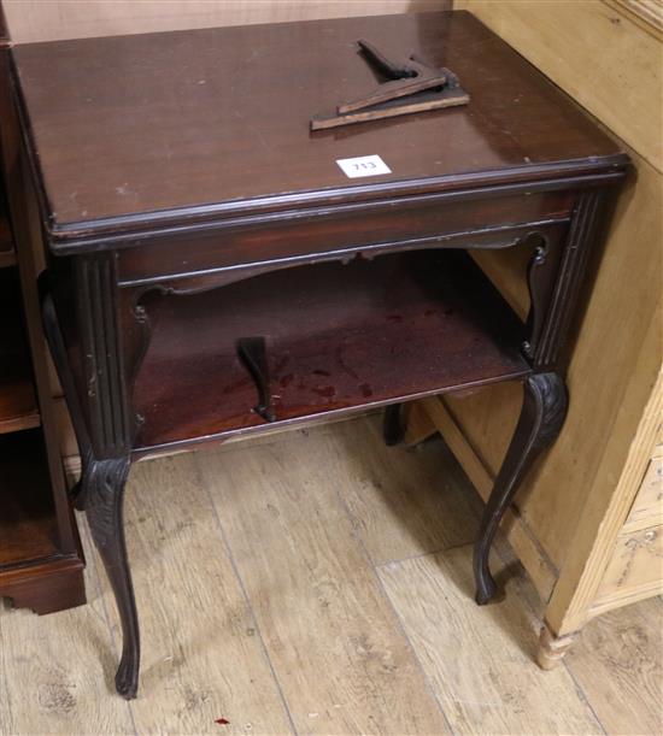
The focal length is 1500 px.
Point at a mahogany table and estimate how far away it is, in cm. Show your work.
Pixel: (298, 243)
Edges: (47, 272), (611, 200)
Apparent span = √((611 − 47)² + (272 − 200)²) = 569 px
Physical span ≈ 59.4 cm
Distance from the camera = focal length × physical span / apparent span = 1500 × 59.4 / 569 = 156.6 cm
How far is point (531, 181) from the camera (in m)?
1.493
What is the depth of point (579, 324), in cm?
167.2
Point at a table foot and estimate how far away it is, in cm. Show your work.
Pixel: (113, 554)
Edges: (101, 460), (133, 696)
Apparent span = √((133 − 101)² + (696 − 460)²) = 238 px
Physical span ≈ 25.8 cm
Distance from the camera = focal length × physical span / apparent span = 1500 × 25.8 / 238 = 162.6 cm
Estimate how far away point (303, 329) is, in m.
1.678
